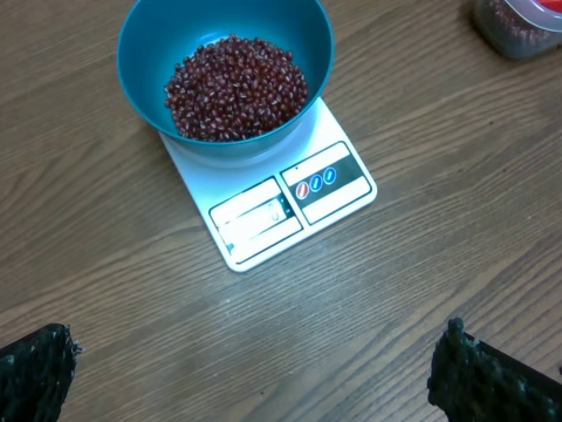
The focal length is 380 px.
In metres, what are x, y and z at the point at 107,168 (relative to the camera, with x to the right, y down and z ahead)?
(-0.175, -0.043, 0.371)

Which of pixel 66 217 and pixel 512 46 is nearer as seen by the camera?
pixel 66 217

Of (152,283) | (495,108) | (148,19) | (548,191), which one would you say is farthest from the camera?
(495,108)

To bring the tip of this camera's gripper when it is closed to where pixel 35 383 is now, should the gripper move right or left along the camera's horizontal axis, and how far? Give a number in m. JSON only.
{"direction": "left", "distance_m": 0.046}

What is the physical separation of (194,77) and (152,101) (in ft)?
0.15

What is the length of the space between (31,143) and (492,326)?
474mm

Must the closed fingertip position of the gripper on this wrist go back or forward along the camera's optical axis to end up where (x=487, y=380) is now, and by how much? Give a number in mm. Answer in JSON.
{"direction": "back", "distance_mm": 18}

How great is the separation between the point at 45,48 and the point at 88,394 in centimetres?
36.8

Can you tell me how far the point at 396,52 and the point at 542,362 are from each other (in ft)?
1.06

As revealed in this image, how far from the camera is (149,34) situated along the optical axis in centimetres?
31.5

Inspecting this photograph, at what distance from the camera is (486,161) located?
0.38 m

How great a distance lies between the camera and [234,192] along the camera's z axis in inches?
13.46

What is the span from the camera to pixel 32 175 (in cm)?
36.7

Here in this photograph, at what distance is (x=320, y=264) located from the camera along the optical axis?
1.142 feet

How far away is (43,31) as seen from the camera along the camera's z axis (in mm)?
417

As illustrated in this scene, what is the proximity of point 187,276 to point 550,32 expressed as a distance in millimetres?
392

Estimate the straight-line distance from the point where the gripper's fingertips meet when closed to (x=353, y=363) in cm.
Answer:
25.8

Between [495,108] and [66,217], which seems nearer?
[66,217]

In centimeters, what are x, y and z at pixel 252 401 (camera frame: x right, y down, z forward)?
(-2.4, 15.9, 31.5)

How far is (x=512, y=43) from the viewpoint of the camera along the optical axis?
38.7 cm

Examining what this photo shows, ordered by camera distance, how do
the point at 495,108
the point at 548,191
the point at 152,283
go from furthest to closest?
the point at 495,108, the point at 548,191, the point at 152,283

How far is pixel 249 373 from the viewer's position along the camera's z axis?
12.63 inches

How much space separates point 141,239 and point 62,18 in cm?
28.7

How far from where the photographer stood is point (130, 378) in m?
0.32

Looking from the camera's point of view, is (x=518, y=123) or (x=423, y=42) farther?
(x=423, y=42)

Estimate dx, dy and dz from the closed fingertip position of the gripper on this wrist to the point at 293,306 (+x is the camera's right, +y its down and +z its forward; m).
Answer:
(0.017, 0.050, 0.242)

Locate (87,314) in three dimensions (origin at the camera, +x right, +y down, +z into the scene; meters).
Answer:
(-0.175, 0.093, 0.331)
